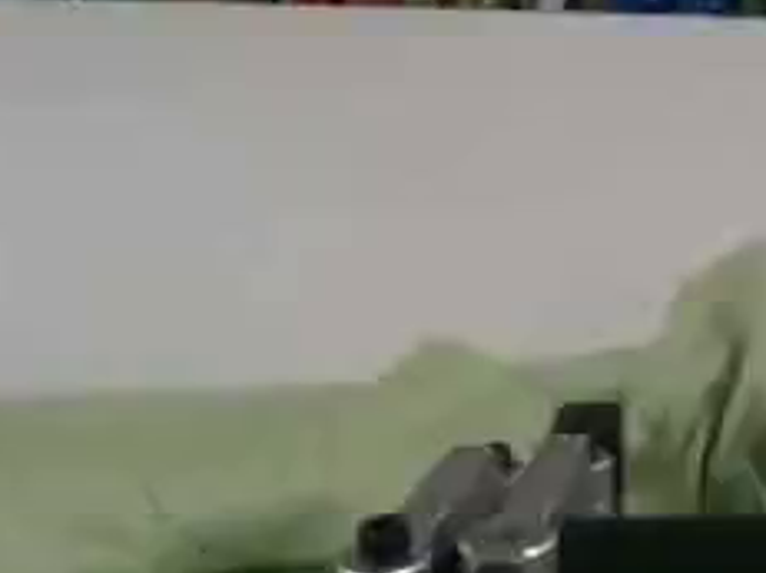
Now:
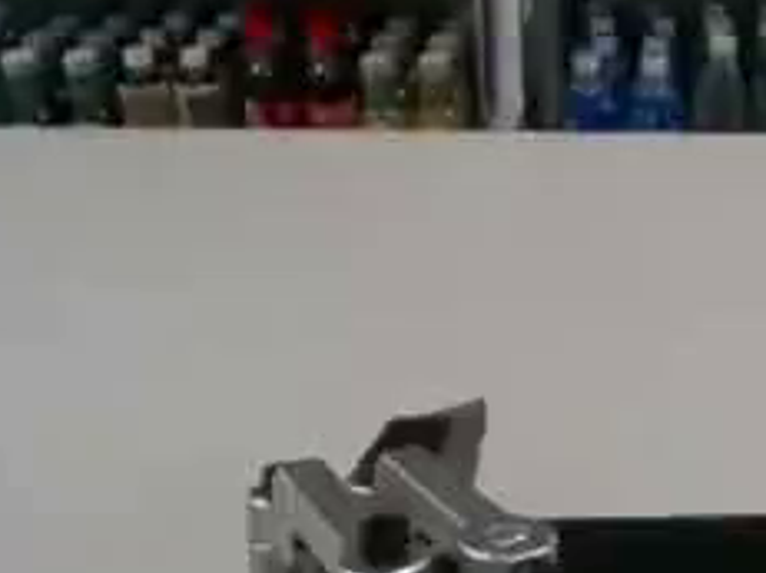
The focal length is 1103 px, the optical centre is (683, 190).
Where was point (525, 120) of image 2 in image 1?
[567, 6]
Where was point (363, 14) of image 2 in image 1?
out of view
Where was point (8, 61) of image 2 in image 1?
out of view
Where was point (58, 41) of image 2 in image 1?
out of view
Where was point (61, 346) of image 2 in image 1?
[47, 232]
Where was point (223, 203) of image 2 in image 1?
[231, 83]
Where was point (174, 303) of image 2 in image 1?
[171, 188]
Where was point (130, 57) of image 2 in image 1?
out of view
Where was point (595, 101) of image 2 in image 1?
out of view
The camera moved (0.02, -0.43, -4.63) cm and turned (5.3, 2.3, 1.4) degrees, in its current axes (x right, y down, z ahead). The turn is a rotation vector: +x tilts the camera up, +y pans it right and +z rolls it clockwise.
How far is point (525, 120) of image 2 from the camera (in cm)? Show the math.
In image 1: (567, 6)
Lens distortion: small
Without the rotation = (567, 6) rotated by (-5.3, -2.3, -1.4) degrees = (520, 112)
Parallax in y = 112 - 120 = -8 px, too small to triangulate
Depth ≈ 129.9 cm
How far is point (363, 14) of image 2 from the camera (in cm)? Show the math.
In image 1: out of view, so can't triangulate
Depth ≈ 142.1 cm
